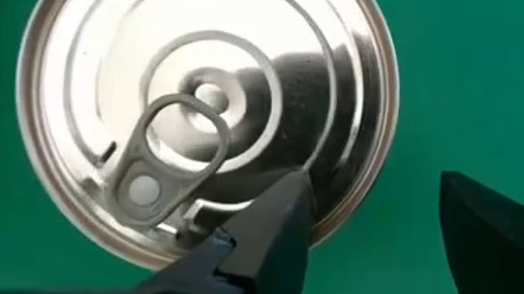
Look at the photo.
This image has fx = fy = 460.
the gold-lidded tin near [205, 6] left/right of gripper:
Left
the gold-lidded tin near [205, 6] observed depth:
12.7 cm
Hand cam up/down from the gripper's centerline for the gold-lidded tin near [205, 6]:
Up
